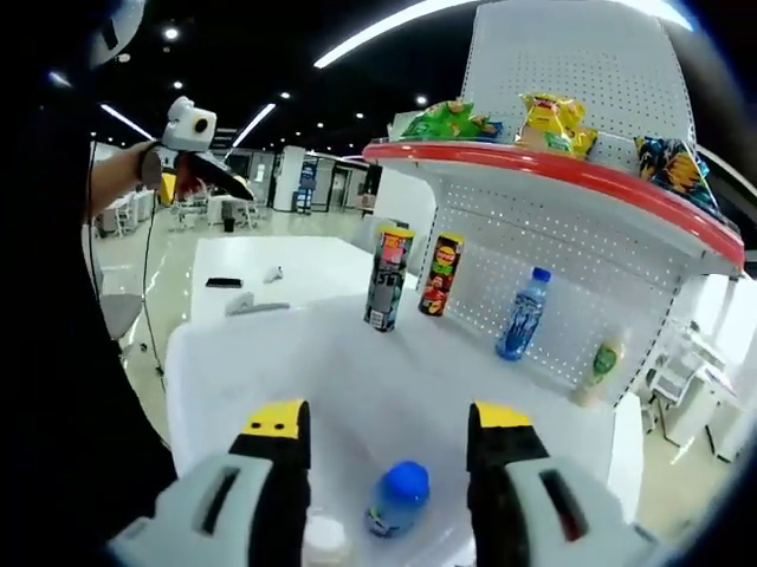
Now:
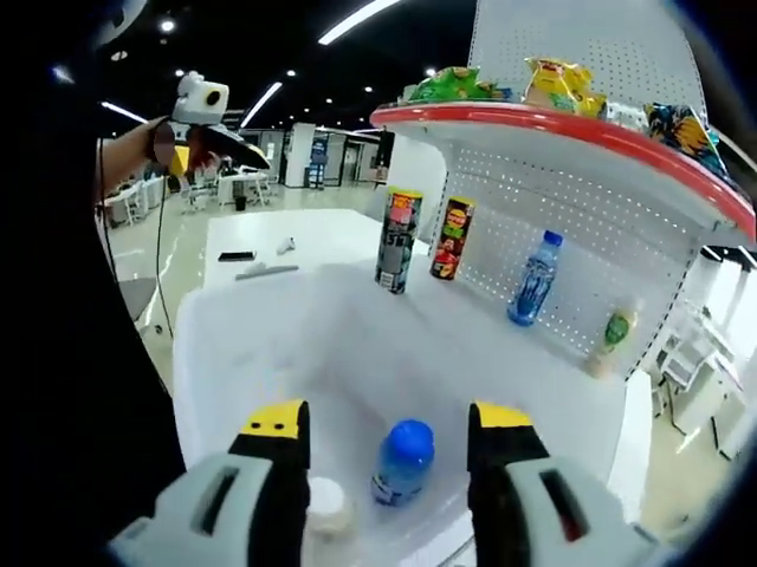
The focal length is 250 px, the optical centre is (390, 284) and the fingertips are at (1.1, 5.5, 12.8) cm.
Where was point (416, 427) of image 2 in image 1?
[411, 468]
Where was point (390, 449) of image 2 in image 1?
[386, 487]
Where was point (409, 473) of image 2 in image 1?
[406, 509]
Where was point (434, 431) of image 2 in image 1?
[429, 471]
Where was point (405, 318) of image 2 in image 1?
[394, 356]
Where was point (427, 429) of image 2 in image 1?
[422, 470]
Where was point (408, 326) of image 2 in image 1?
[397, 364]
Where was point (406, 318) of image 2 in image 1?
[395, 356]
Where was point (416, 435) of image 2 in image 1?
[412, 475]
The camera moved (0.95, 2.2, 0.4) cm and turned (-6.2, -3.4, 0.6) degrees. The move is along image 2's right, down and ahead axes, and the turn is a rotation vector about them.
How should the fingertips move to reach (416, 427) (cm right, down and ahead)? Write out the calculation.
In image 1: (411, 468)
Lens distortion: too large to triangulate
Estimated depth ≈ 20.4 cm
Right of the camera ≈ 2.4 cm
Down from the camera ≈ 13.3 cm
Offset = (right, down, depth) - fingertips = (2.4, 13.3, 20.4) - (1.1, 5.5, 12.8) = (1.3, 7.8, 7.6) cm
Would closing now pinch that exact spot? no
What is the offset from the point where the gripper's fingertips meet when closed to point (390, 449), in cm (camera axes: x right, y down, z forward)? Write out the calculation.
In image 1: (386, 487)
Lens distortion: significant, but it mostly cancels in the depth
With the camera's turn undone = (386, 487) rotated by (6.2, 3.4, -0.6) degrees = (402, 446)
Shift in x = 402 - 390 = 12 px
Pixels from centre = 402 - 390 = 12 px
Depth = (focal length * move right - pixels from centre * move ahead) / shift = (250 * 0.95 - 12 * 0.4) / 12 = (237.5 - 4.8) / 12 = 232.7 / 12 = 19.4 cm
Right of the camera ≈ 0.1 cm
Down from the camera ≈ 15.3 cm
Offset = (right, down, depth) - fingertips = (0.1, 15.3, 19.4) - (1.1, 5.5, 12.8) = (-1.0, 9.8, 6.6) cm
Would closing now pinch that exact spot? no
